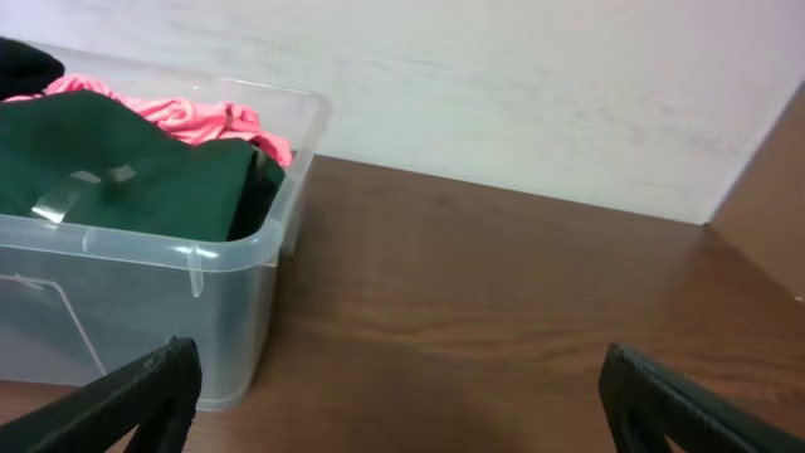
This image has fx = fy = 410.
the container located at (239,252) distance from fingertips ... 11.1 cm
the green cloth located at (113,176) vert. offset from the gripper's centerline, wrist cam ... up by 0.5 cm
lateral move to align with the green cloth located at (113,176) ... left by 15.4 cm
TCP to the green cloth located at (113,176) along tool axis ... 13.5 cm
